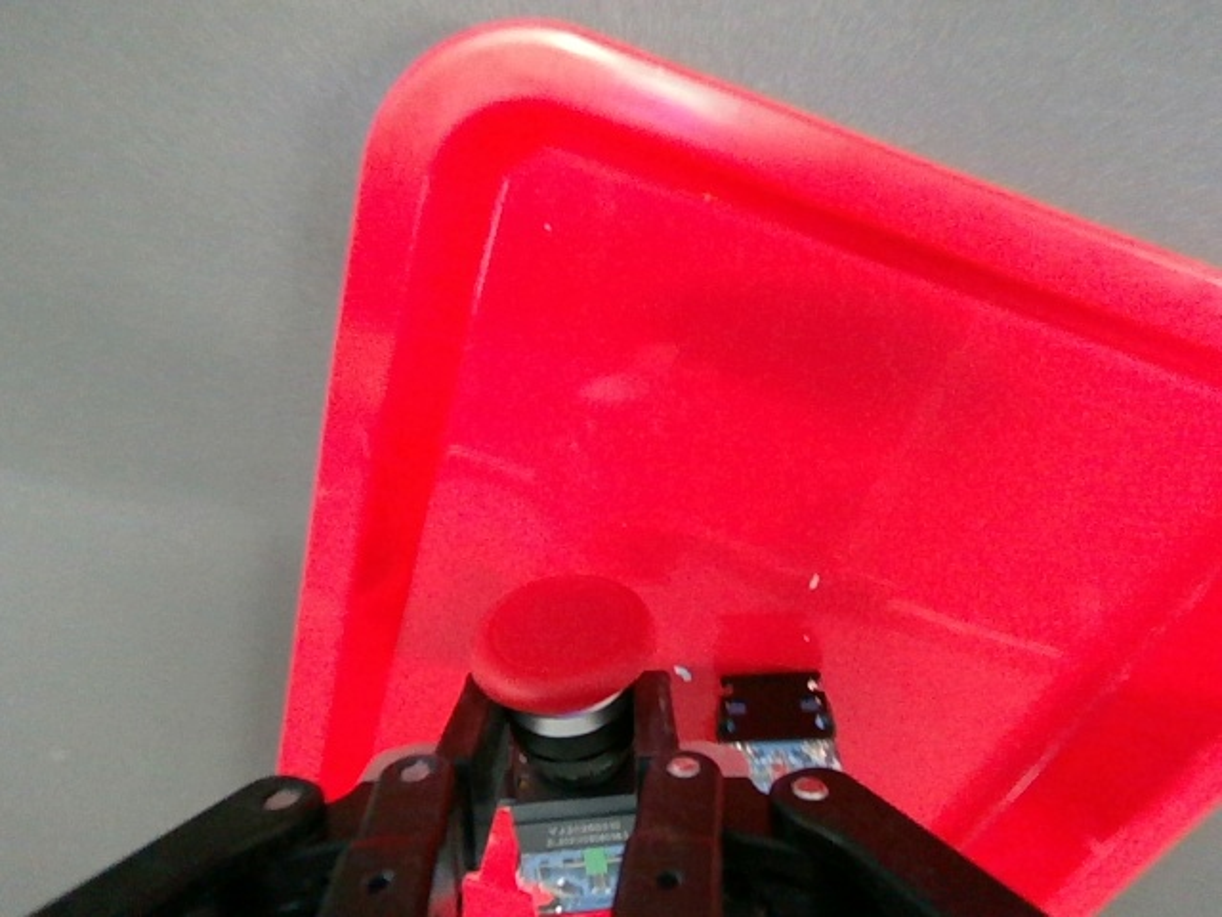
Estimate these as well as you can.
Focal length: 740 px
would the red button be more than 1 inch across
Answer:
Yes
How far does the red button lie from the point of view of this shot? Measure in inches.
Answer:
About 6.1 inches
